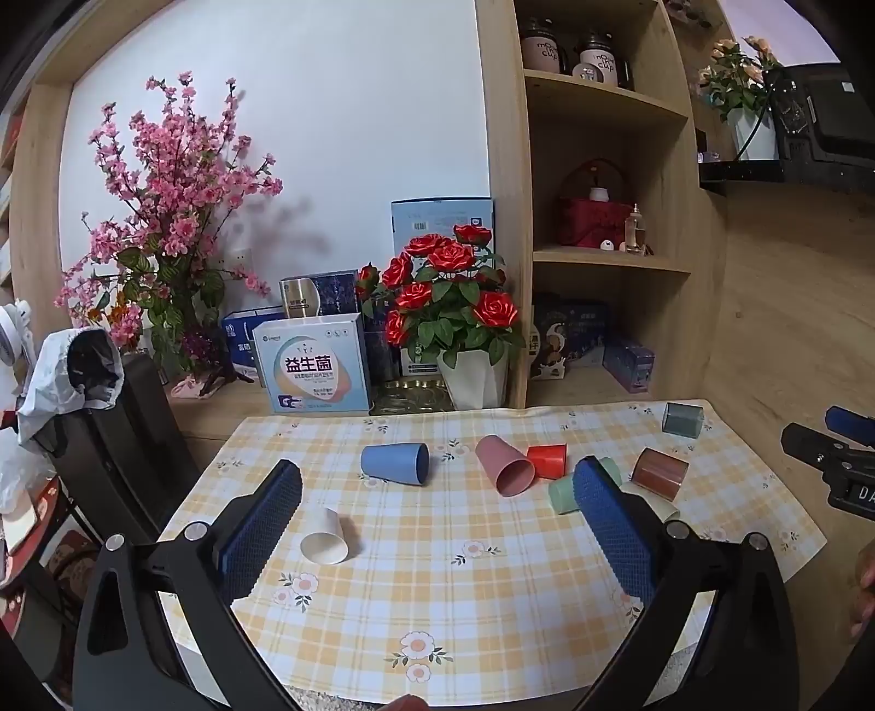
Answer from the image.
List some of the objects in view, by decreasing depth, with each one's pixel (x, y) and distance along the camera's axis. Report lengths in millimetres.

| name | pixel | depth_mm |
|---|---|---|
| light blue box | [314, 364] | 790 |
| red handbag | [584, 222] | 768 |
| red artificial rose | [368, 277] | 727 |
| white flower pot | [474, 383] | 725 |
| red artificial rose | [396, 336] | 669 |
| red artificial rose | [468, 234] | 625 |
| red artificial rose | [399, 272] | 619 |
| red artificial rose | [421, 246] | 617 |
| red artificial rose | [494, 309] | 588 |
| red artificial rose | [413, 296] | 581 |
| pink cup | [511, 473] | 552 |
| red artificial rose | [451, 256] | 549 |
| blue cup | [403, 463] | 529 |
| red cup | [549, 462] | 522 |
| green cup | [561, 491] | 452 |
| brown cup | [663, 475] | 444 |
| white cup | [324, 542] | 416 |

